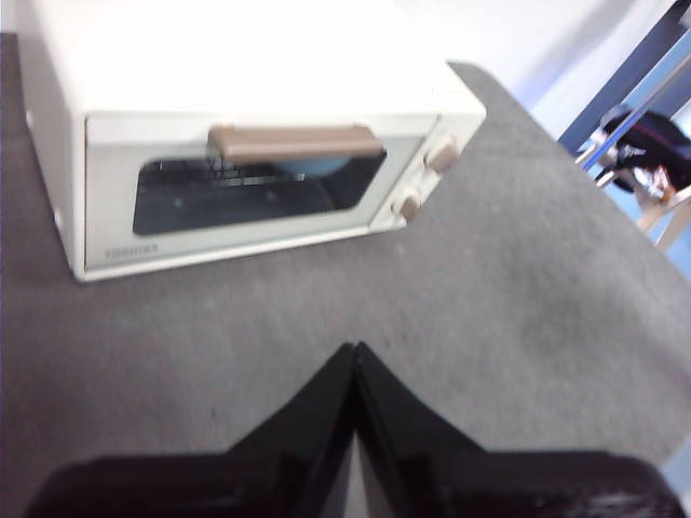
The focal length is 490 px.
Prompt: Of point (158, 349) and the handle near (297, 141), which one is farther from the camera?
Response: point (158, 349)

Prompt: the camera and point (306, 447) more than 12cm apart? Answer yes or no.
Response: no

Prompt: Q: distance between the handle near (297, 141) and point (537, 91), in cm?
Response: 116.4cm

Prompt: What's the length of the vector from point (84, 171) to point (393, 242), in cm?
Response: 38.1cm

Prompt: How long would a straight line from point (158, 349) to point (306, 447) be, in cm?
Response: 37.8cm

Prompt: Which of point (149, 444) and point (537, 91) is at the greater distance from the camera?
Response: point (537, 91)

Prompt: Could you estimate how far point (25, 313) is from the camera, in cm?
Response: 39.5cm

Prompt: Give me the depth of point (393, 242). Use cm.
Response: 62.2cm

